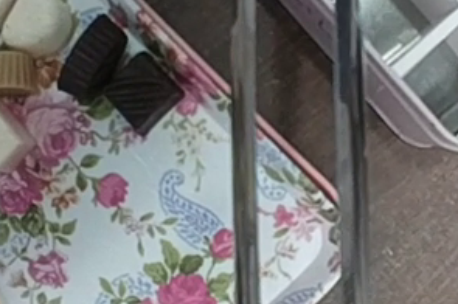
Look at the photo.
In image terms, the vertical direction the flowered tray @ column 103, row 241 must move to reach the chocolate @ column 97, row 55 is up.
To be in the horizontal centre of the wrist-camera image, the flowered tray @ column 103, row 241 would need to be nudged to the right.
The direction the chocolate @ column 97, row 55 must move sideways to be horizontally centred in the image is right.
